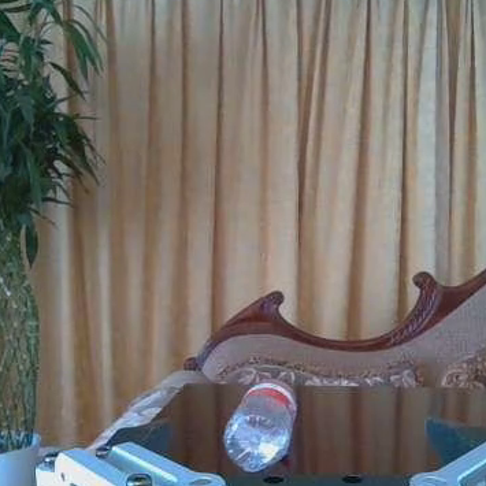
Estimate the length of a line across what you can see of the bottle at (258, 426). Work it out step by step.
Actual size ≈ 6.3 cm
Edge pixels: (228, 421), (291, 432)
Size in the image = √((291 - 228)² + (432 - 421)²) = 64 px
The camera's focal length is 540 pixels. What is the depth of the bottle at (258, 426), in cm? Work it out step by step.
Depth = focal length × actual size / size in the image = 540 × 6.3 / 64 = 53.2 cm
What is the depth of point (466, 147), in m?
2.515
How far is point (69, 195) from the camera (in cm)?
247.1
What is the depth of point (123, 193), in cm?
255.3
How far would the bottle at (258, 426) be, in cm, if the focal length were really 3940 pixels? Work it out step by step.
Depth = focal length × actual size / size in the image = 3940 × 6.3 / 64 = 387.8 cm
